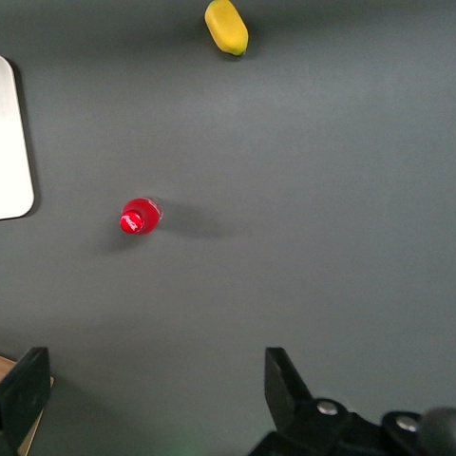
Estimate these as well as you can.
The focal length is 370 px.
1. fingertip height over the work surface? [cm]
47.4 cm.
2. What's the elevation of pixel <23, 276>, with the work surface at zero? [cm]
0.0 cm.
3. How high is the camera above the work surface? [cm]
62.2 cm.
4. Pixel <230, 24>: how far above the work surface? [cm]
4.9 cm.
